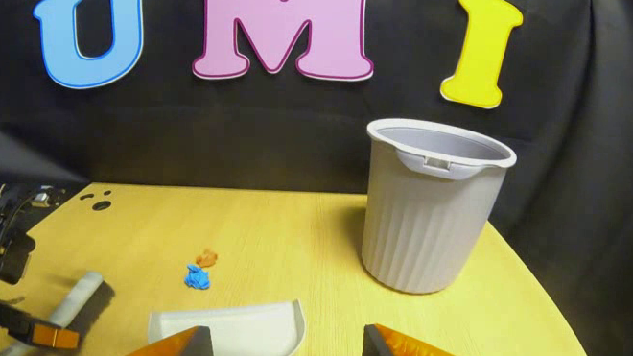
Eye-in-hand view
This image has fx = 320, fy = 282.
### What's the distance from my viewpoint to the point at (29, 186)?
The point at (29, 186) sits about 59.8 cm away.

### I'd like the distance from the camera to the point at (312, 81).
The point at (312, 81) sits about 58.7 cm away.

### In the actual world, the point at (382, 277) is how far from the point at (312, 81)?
About 43.3 cm.

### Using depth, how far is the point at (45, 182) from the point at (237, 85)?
Roughly 65.9 cm in a straight line.

